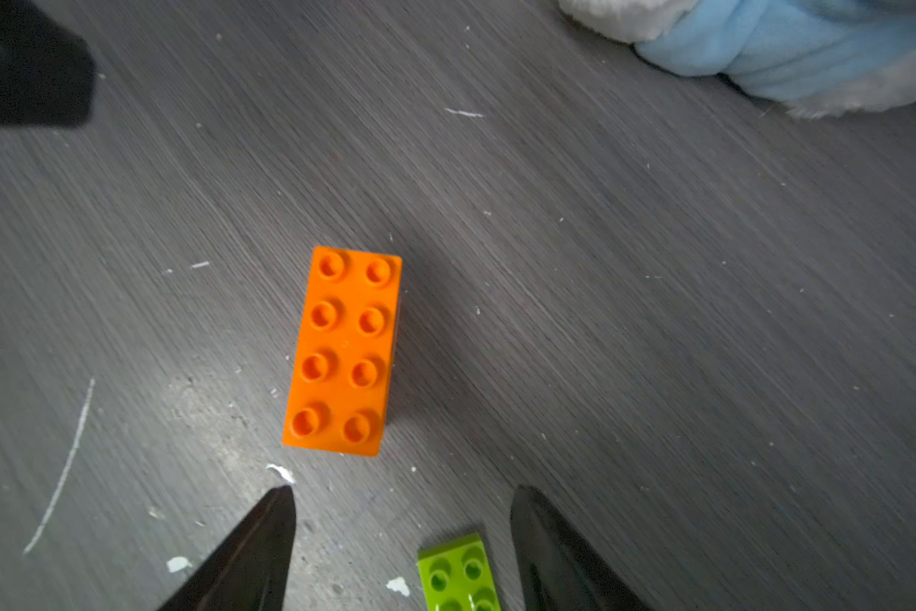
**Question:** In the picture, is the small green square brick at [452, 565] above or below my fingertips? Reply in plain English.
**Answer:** In the picture, the small green square brick at [452, 565] is below the fingertips.

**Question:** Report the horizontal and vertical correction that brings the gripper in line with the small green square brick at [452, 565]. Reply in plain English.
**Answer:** 17 millimeters to the right and 76 millimeters down, then it's aligned.

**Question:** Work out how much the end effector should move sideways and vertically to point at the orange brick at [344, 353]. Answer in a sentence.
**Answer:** Move the gripper 23 millimeters to the left and 26 millimeters up.

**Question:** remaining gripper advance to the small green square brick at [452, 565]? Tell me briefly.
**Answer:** Still 26 millimeters.

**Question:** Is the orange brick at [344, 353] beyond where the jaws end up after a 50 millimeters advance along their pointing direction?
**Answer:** no

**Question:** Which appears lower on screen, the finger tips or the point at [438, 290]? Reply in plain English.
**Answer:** The finger tips are lower in the picture.

